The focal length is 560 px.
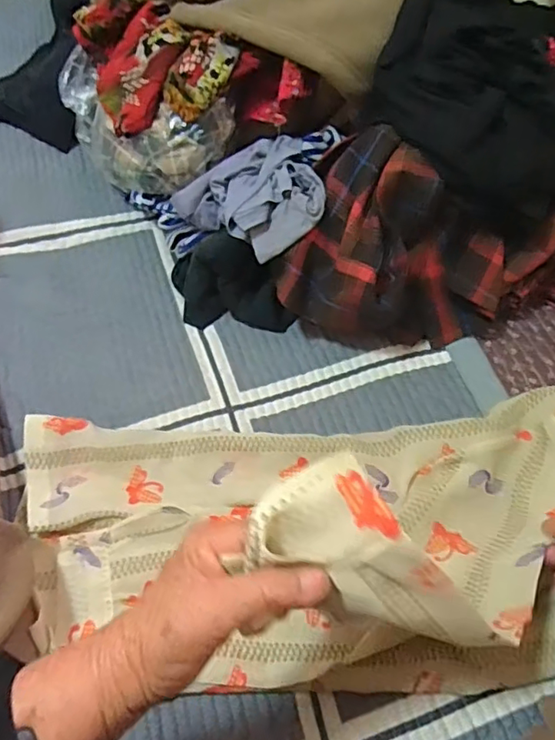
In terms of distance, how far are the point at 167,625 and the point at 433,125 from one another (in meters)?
0.511

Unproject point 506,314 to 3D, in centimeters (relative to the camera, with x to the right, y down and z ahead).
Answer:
(27.0, -6.6, 66.0)

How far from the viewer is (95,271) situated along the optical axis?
0.722 metres

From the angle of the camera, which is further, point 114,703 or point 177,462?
point 177,462

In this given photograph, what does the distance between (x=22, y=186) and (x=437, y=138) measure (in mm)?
572

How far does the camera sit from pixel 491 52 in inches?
21.30

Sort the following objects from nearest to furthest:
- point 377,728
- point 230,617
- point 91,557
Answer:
point 230,617, point 377,728, point 91,557

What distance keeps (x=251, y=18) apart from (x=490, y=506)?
57.0cm

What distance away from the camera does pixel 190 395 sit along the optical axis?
622 mm

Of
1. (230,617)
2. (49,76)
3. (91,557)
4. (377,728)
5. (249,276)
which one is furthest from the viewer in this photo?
(49,76)

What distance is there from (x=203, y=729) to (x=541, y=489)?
379 millimetres

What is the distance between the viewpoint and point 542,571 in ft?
1.442

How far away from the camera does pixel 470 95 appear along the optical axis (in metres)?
0.543

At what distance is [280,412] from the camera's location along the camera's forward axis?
0.613m

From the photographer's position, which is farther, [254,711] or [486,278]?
[486,278]

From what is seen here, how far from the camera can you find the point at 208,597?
27.8cm

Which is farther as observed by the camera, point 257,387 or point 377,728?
point 257,387

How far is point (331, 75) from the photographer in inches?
24.44

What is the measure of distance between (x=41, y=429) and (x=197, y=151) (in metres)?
0.357

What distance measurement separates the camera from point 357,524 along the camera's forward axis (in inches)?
11.36

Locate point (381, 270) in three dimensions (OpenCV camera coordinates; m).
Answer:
(0.106, -0.101, 0.570)

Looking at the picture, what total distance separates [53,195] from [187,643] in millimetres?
698

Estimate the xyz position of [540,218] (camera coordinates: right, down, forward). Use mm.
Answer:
(285, -164, 608)
